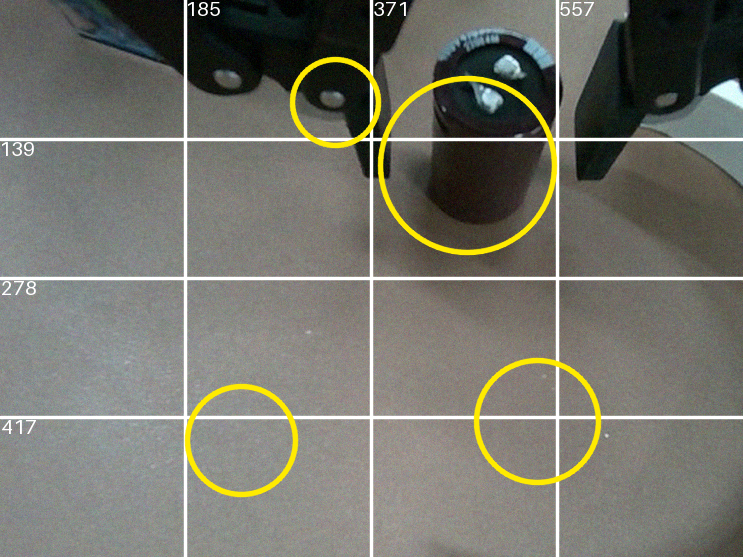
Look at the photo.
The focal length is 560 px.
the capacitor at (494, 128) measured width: 3 centimeters
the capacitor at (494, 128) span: 5 centimeters
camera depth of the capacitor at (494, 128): 12 centimeters
